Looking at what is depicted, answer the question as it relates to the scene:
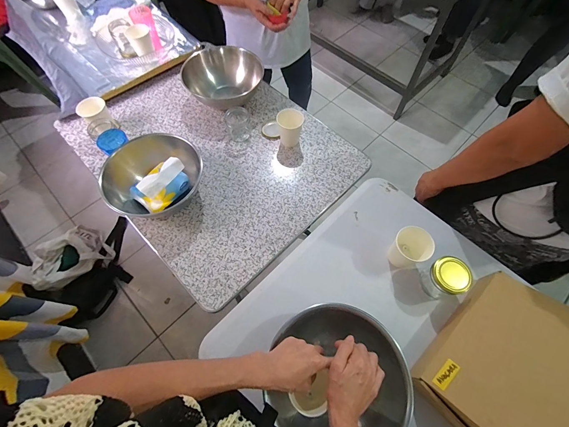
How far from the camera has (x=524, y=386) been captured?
43.3cm

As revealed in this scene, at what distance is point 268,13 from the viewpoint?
0.863 m

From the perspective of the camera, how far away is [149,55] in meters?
0.885

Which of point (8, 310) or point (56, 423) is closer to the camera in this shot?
point (56, 423)

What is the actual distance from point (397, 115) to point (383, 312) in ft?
4.578

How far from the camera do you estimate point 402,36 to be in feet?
6.464

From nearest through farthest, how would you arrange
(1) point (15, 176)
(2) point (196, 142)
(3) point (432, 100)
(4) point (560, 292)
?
(2) point (196, 142), (4) point (560, 292), (1) point (15, 176), (3) point (432, 100)

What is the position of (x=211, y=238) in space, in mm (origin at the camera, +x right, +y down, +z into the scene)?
(-178, 62, 707)

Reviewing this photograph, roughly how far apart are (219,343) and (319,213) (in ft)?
1.242

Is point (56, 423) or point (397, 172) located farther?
point (397, 172)

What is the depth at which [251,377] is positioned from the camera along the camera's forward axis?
395mm

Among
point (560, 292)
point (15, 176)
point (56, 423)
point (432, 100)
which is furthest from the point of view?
point (432, 100)

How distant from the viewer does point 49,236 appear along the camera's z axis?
137.4cm

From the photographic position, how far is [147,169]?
2.449 feet

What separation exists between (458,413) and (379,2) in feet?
7.833

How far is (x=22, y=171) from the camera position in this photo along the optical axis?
1.528 meters

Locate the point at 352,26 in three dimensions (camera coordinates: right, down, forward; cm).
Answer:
(49.8, -136.8, 205.2)

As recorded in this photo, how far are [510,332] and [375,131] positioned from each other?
1375mm

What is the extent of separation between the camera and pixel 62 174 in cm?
156.8

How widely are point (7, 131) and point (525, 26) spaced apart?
318.1cm

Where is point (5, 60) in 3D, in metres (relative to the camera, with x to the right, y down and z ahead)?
(-1.400, -0.766, 1.441)

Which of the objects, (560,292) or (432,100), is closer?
(560,292)

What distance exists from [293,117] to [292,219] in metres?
0.279
